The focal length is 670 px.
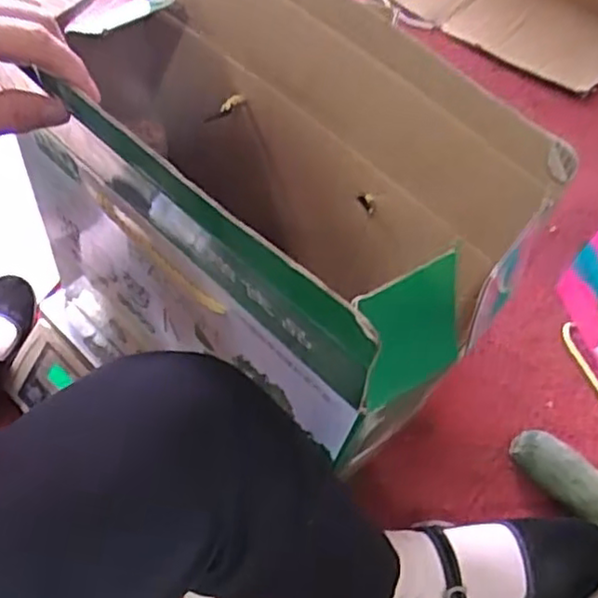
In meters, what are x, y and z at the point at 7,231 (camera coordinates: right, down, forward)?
(-0.343, -0.080, 0.771)

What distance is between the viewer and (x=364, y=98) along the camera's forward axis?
1.517 ft

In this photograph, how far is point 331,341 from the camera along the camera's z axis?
0.313 metres

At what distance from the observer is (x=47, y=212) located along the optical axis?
570 millimetres

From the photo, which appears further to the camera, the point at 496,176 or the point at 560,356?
the point at 560,356

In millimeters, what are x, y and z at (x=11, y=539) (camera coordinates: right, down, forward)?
(-135, 113, 291)

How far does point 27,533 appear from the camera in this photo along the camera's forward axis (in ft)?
0.957

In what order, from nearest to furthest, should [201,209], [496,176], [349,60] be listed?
[201,209], [496,176], [349,60]

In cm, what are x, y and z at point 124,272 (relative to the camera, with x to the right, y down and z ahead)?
(-13.9, -2.0, 52.6)

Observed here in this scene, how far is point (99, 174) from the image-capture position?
424mm

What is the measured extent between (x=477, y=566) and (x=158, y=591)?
359mm

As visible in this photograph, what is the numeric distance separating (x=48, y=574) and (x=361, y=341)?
0.184 meters

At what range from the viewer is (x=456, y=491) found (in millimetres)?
738

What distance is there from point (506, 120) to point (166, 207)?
18.5 centimetres

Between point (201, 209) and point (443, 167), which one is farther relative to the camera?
point (443, 167)

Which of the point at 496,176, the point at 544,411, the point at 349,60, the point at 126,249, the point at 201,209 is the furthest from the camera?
the point at 544,411

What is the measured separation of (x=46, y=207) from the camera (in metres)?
0.565

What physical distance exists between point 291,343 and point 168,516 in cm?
12.2

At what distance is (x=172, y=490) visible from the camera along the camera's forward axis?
0.939 ft

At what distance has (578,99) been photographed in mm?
1154

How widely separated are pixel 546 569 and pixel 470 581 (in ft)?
0.201

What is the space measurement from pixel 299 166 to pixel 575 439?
50.5 cm

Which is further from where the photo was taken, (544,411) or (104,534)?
(544,411)
